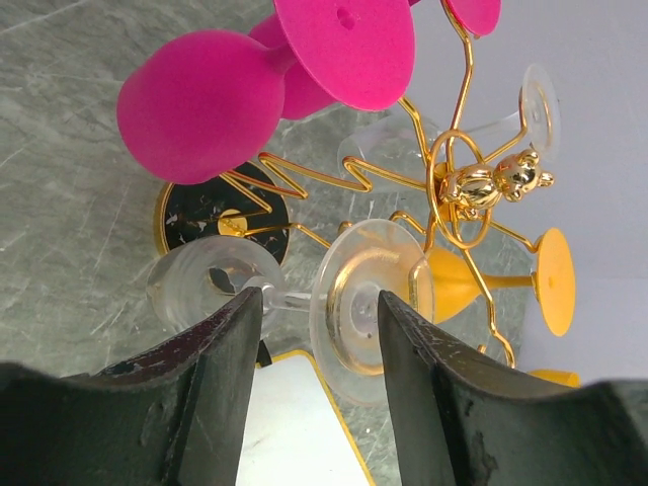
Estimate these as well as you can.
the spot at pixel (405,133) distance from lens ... 34.9 cm
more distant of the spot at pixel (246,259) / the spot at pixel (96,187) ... the spot at pixel (96,187)
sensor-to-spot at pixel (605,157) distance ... 59.0 cm
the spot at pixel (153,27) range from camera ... 39.8 cm
